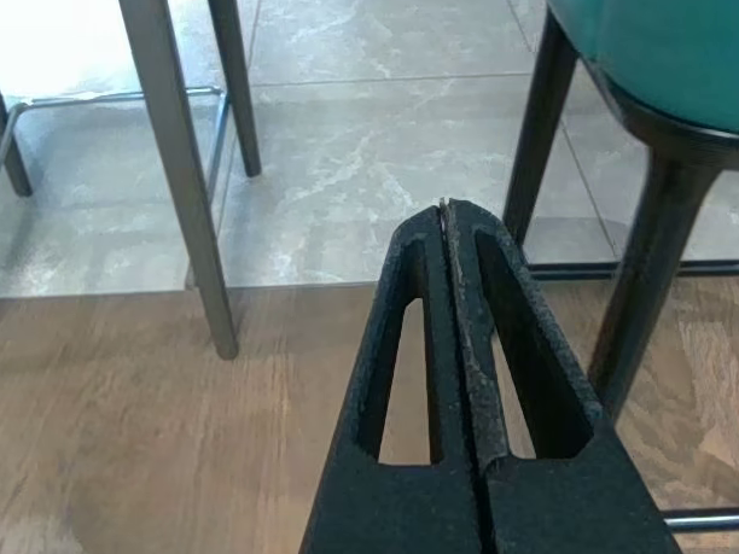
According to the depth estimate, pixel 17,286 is one hundred fifteen centimetres from the camera.
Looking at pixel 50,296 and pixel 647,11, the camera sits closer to pixel 647,11.
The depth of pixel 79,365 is one hundred four centimetres.
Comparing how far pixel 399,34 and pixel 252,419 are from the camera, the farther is pixel 399,34.
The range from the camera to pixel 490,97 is one hundred fifty-three centimetres.
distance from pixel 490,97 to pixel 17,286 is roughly ninety-three centimetres
